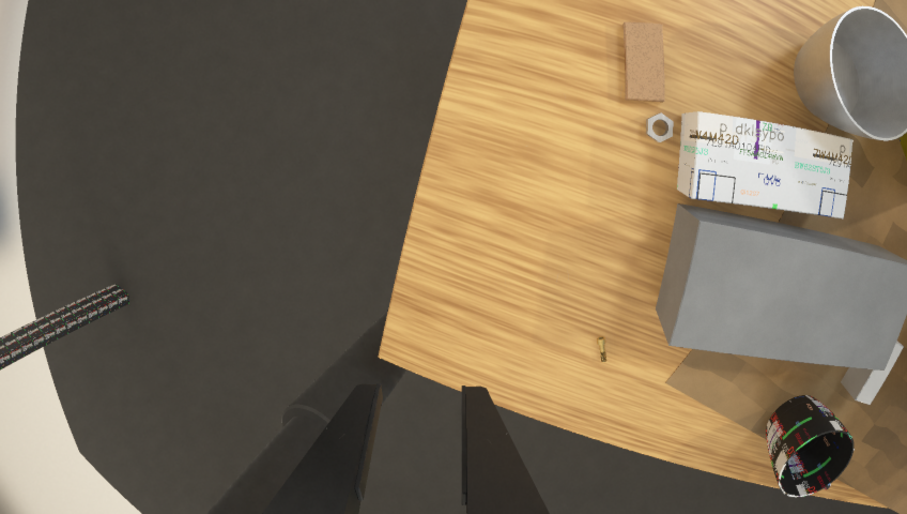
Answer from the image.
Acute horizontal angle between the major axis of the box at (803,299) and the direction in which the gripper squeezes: 4°
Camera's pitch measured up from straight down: 23°
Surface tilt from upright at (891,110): 7°
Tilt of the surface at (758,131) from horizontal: 0°
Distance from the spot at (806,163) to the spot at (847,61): 5 inches
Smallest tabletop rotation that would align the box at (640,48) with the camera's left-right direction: 88°
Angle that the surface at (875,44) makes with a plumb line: 9°
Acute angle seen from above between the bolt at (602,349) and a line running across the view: 74°
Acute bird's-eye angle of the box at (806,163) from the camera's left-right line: 0°
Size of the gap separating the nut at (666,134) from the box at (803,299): 2 inches
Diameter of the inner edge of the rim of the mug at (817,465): 3 inches
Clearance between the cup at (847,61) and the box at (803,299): 3 inches
